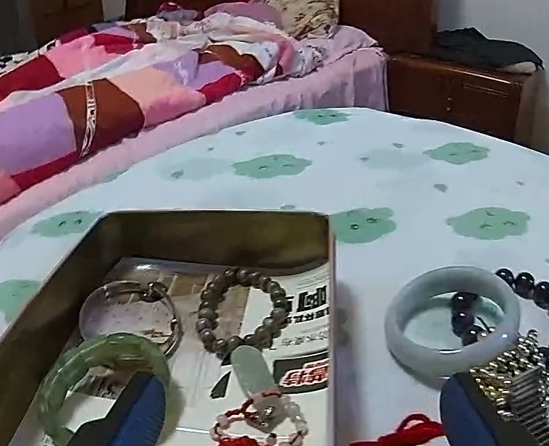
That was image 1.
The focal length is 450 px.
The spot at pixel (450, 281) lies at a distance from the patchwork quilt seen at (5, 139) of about 85.5 cm.
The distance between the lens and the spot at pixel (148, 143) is 96.6 cm.
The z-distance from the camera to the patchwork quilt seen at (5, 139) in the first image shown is 76.5 cm.
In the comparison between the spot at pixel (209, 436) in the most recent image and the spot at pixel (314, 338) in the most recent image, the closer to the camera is the spot at pixel (209, 436) in the most recent image.
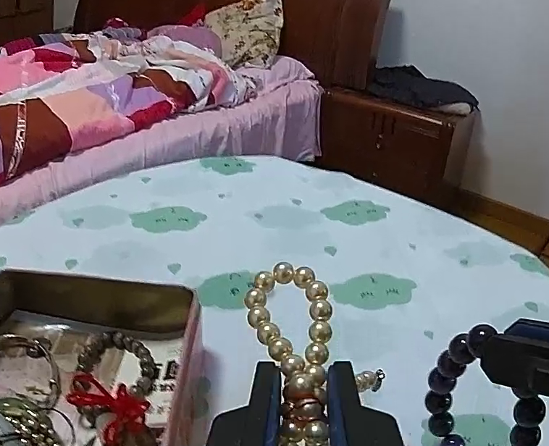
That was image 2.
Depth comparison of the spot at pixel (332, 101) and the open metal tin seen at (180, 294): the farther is the spot at pixel (332, 101).
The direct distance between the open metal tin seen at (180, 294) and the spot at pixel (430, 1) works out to 183.9 cm.
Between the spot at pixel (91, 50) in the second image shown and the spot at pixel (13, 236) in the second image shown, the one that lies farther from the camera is the spot at pixel (91, 50) in the second image shown.
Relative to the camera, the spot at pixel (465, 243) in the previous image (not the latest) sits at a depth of 29.5 cm.
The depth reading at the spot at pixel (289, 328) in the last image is 29.9 cm.
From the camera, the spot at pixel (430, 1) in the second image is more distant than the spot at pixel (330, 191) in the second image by 116.0 cm.
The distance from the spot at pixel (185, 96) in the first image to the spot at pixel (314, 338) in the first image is 98.4 cm.
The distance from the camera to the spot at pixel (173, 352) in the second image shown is 26.6 cm.
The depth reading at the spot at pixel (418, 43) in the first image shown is 160.1 cm.
